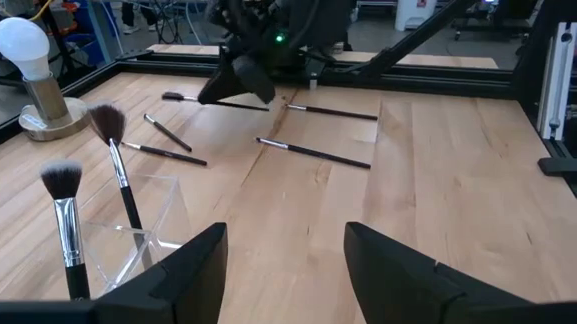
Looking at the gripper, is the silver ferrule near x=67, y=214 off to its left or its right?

left

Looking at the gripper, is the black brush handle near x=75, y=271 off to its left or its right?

left

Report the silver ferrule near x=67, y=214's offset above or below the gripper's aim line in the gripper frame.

down 38 mm

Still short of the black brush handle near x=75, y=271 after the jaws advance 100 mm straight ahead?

no

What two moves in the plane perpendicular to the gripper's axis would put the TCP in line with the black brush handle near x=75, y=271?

left 134 mm / down 74 mm

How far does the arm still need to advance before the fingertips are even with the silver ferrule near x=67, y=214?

approx. 98 mm

